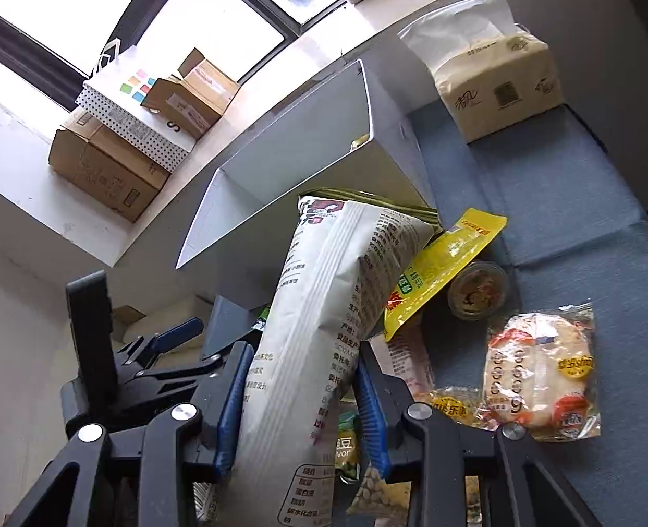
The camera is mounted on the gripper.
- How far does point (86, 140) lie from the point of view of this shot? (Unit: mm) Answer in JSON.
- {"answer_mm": 671}
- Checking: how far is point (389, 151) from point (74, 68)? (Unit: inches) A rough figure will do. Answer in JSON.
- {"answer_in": 53}
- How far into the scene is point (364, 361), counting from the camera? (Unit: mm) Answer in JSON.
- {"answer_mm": 104}
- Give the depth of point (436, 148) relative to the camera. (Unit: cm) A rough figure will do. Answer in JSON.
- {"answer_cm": 35}
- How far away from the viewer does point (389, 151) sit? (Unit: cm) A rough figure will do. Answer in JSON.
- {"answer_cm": 23}
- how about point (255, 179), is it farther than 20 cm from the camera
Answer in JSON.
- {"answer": true}
